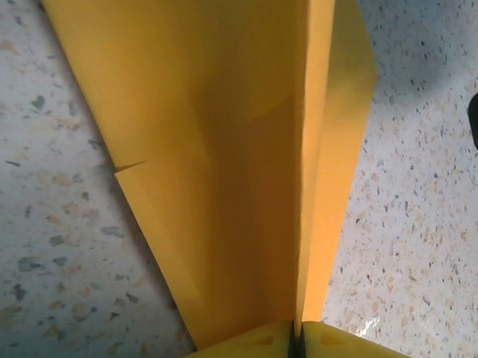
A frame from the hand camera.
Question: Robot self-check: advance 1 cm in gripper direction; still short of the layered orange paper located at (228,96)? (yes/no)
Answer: yes

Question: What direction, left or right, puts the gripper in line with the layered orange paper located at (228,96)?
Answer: left

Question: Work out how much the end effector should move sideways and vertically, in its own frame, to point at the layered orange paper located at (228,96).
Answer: left: 1.7 cm and up: 5.7 cm

